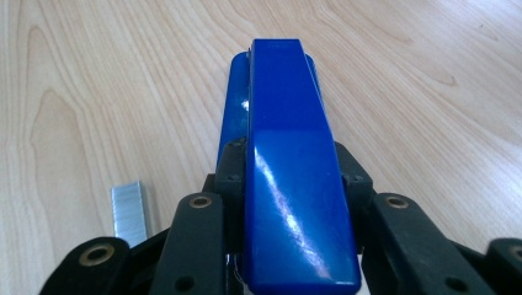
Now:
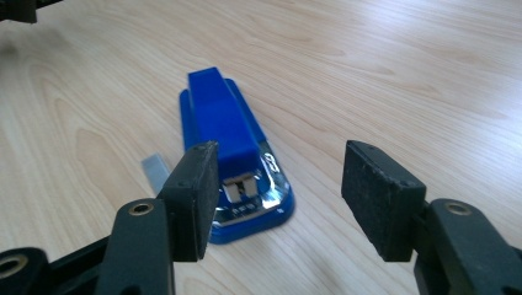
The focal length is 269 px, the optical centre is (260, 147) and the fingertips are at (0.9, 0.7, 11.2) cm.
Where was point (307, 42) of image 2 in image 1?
[404, 44]
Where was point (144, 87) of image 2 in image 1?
[156, 47]
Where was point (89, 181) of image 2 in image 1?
[34, 188]
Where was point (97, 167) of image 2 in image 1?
[53, 167]
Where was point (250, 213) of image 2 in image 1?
out of view
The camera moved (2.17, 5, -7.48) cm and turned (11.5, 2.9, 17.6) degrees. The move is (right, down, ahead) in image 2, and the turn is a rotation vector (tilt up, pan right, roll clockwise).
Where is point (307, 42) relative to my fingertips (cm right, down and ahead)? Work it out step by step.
Match in image 1: (404, 44)
Lens distortion: small
Without the rotation = (404, 44) rotated by (-11.5, -2.9, -17.6) degrees = (352, 70)
Shift in x = 352 - 307 = 45 px
Pixels from centre = 352 - 260 = 92 px
Depth = (focal length · move right - pixels from centre · move ahead) / shift = (269 · 2.17 - 92 · (-7.48)) / 45 = (583.73 - (-688.16)) / 45 = 1271.89 / 45 = 28.3 cm
Right of the camera = (x - centre x) · depth / focal length = (307 - 260) · 28.3 / 269 = 4.9 cm
Down from the camera = (y - centre y) · depth / focal length = (42 - 147) · 28.3 / 269 = -11.0 cm
Offset = (right, down, depth) - fingertips = (4.9, -11.0, 28.3) - (0.9, 0.7, 11.2) = (4.0, -11.7, 17.1) cm
If I closed now, would that point be between the fingertips? no
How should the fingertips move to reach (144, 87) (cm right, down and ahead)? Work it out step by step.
Match in image 1: (156, 47)
Lens distortion: small
Without the rotation = (156, 47) rotated by (-11.5, -2.9, -17.6) degrees = (128, 139)
Shift in y = 139 - 87 = 52 px
Pixels from centre = 139 - 147 = -8 px
Depth = (focal length · move down - pixels from centre · move ahead) / shift = (269 · 5 - (-8) · (-7.48)) / 52 = (1345 - 59.84) / 52 = 1285.16 / 52 = 24.7 cm
Right of the camera = (x - centre x) · depth / focal length = (144 - 260) · 24.7 / 269 = -10.7 cm
Down from the camera = (y - centre y) · depth / focal length = (87 - 147) · 24.7 / 269 = -5.5 cm
Offset = (right, down, depth) - fingertips = (-10.7, -5.5, 24.7) - (0.9, 0.7, 11.2) = (-11.6, -6.2, 13.5) cm
If I closed now, would that point be between the fingertips? no
